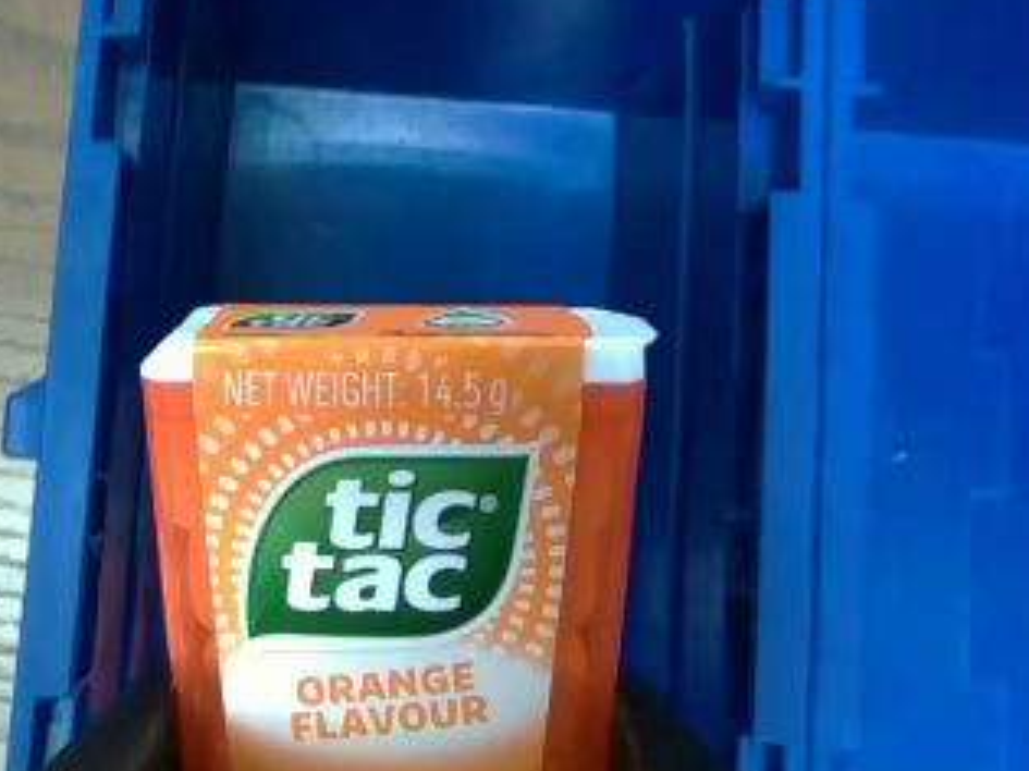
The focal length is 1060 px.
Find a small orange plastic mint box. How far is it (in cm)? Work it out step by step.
Location: (390, 442)
Edges: (168, 617), (622, 617)
Apparent size = 622 − 168 = 454 px
True size ≈ 3.7 cm
Distance = focal length × true size / apparent size = 1060 × 3.7 / 454 = 8.6 cm
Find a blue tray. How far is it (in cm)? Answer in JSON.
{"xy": [978, 148], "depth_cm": 22.0}
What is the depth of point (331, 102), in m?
0.220
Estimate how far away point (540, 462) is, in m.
0.082
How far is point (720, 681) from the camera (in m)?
0.140
